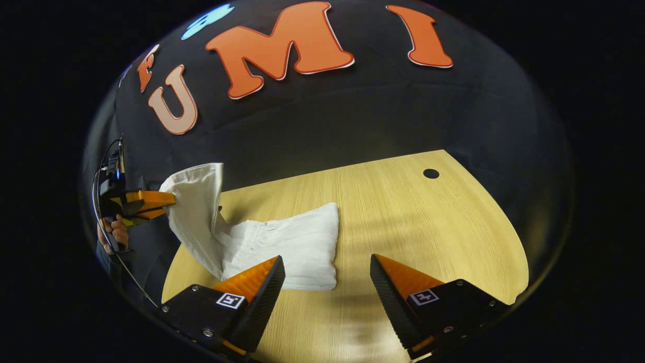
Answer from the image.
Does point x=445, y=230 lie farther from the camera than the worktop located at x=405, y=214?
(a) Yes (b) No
b
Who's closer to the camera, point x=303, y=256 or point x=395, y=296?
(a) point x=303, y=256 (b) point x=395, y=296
b
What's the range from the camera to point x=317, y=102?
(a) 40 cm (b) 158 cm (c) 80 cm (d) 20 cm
a
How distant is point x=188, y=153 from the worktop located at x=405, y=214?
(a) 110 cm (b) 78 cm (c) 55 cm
b
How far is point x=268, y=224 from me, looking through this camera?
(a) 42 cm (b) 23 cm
a
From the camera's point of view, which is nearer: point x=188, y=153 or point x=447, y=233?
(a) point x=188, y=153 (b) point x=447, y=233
b
